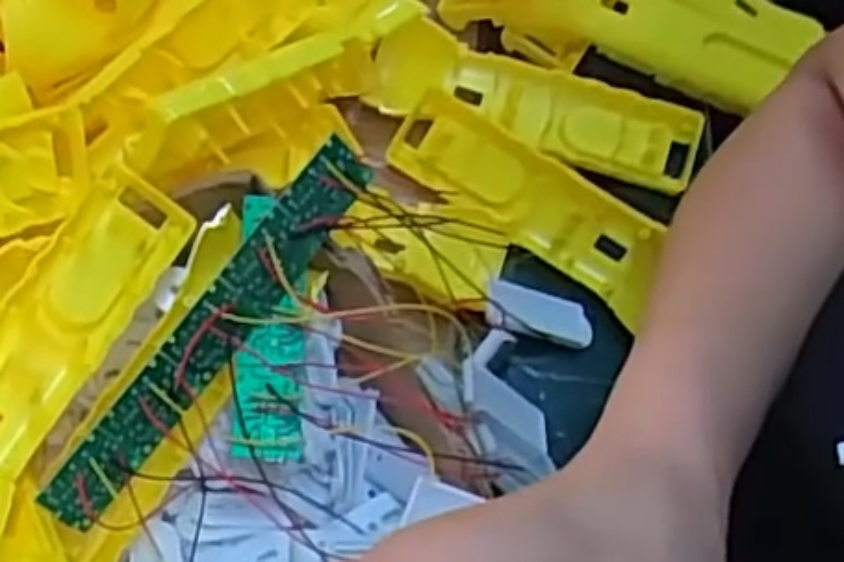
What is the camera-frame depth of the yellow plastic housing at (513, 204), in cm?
50.5
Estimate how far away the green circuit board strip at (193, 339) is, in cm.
39.8
